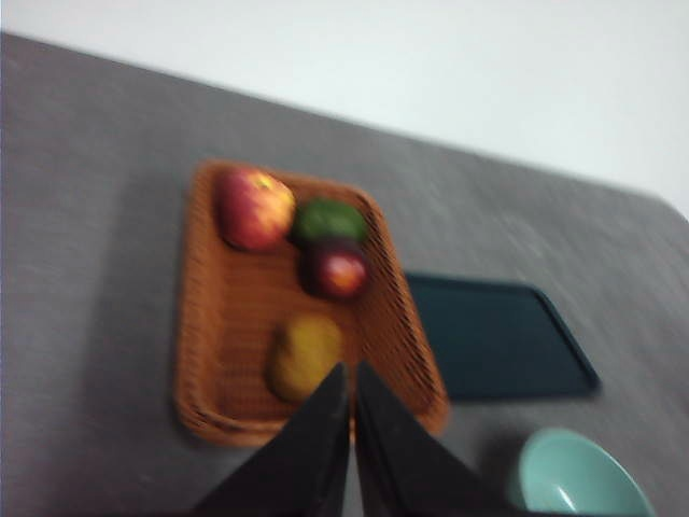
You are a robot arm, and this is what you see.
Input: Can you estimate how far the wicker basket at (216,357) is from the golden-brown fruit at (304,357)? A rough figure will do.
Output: Approximately 0.07 m.
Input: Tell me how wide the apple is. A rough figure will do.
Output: Approximately 0.07 m.
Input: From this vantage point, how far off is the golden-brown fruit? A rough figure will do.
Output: Approximately 0.36 m.
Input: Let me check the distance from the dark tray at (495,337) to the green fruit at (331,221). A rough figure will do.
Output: Approximately 0.23 m.
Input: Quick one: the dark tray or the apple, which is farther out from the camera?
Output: The dark tray.
